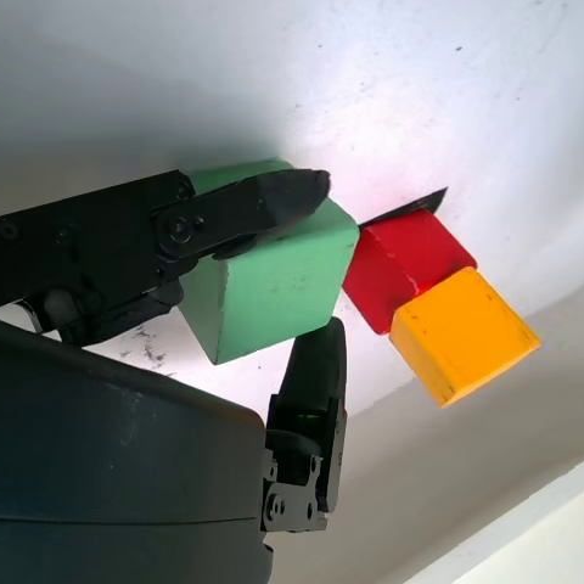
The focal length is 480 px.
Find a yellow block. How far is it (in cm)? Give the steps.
Location: (456, 335)
Edges: (412, 368), (504, 302)
Apparent size = √((504 − 412)² + (368 − 302)²) = 113 px
Real size ≈ 5.2 cm
Distance = focal length × real size / apparent size = 480 × 5.2 / 113 = 22.1 cm
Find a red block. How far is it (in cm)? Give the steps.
Location: (408, 252)
Edges: (350, 297), (446, 228)
Apparent size = √((446 − 350)² + (297 − 228)²) = 118 px
Real size ≈ 6.2 cm
Distance = focal length × real size / apparent size = 480 × 6.2 / 118 = 25.2 cm
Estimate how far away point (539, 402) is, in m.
0.841
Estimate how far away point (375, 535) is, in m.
0.767
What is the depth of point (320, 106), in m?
0.164
